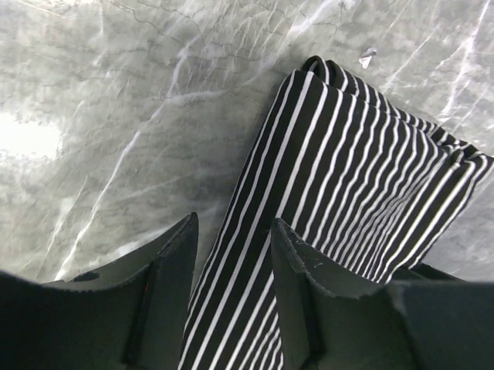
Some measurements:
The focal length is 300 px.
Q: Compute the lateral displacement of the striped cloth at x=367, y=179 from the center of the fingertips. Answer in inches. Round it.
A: right by 3 in
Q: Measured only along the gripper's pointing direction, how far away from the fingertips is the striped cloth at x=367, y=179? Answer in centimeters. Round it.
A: ~5 cm
